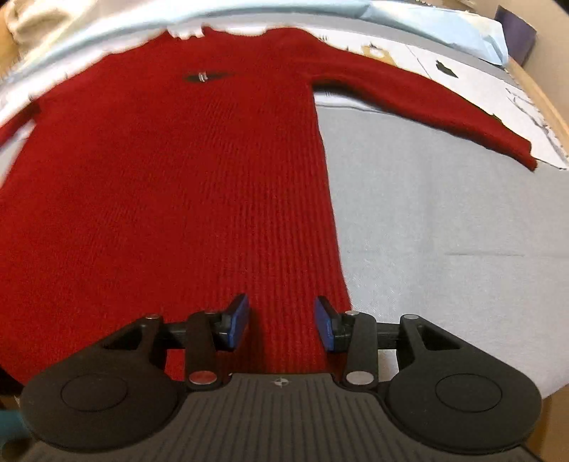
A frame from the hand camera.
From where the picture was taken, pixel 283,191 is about twenty-one centimetres away.
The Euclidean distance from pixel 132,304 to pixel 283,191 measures fourteen centimetres.
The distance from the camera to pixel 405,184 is twenty-five centimetres.
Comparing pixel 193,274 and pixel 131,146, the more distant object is pixel 131,146.
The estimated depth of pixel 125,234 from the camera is seventeen centimetres.
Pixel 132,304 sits fifteen centimetres from the camera.
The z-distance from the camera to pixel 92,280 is fifteen centimetres.
